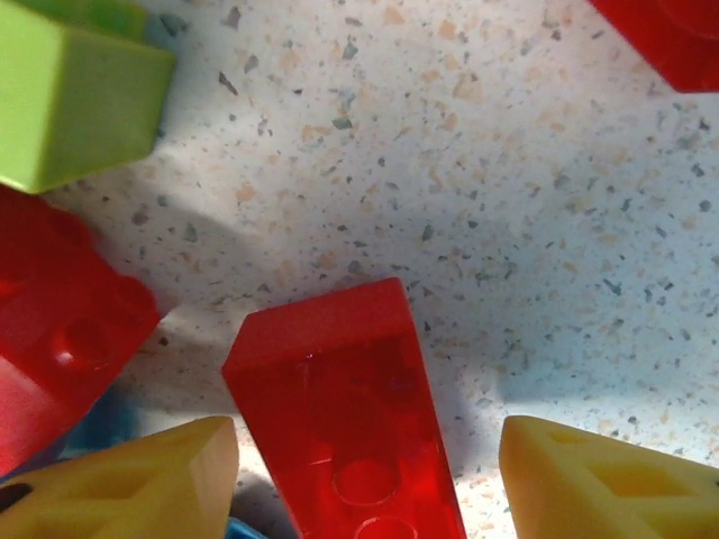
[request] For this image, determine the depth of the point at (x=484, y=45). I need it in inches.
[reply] 2.9
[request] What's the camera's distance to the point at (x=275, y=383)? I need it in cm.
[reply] 7.3
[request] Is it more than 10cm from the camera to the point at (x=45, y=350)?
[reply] nope
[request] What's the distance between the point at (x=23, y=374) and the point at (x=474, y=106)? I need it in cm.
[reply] 8.2
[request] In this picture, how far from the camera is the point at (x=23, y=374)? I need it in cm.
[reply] 6.0
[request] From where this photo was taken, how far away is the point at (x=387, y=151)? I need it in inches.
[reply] 3.2
